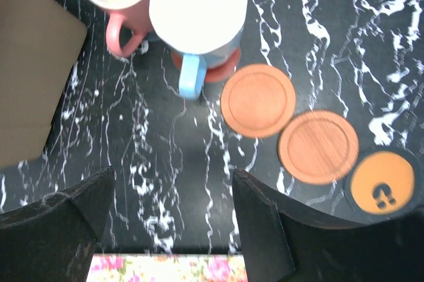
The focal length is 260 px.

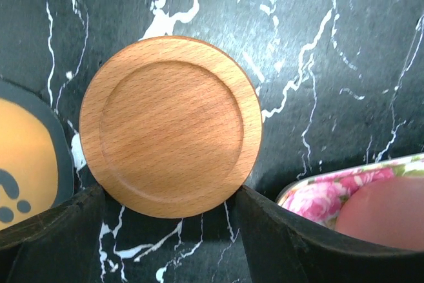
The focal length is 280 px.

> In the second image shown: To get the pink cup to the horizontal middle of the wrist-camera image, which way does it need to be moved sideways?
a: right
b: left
b
